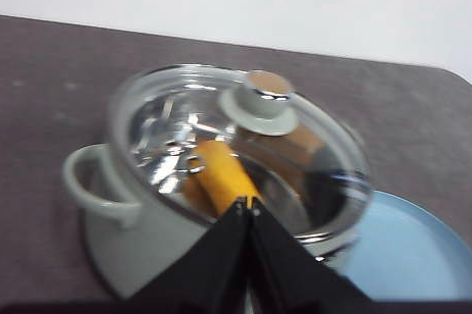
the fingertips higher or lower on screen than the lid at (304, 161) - Lower
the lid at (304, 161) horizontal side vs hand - Right
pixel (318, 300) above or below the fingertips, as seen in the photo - Below
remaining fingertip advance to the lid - 32.9 cm
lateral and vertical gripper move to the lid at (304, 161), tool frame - 6.1 cm right; 14.3 cm down
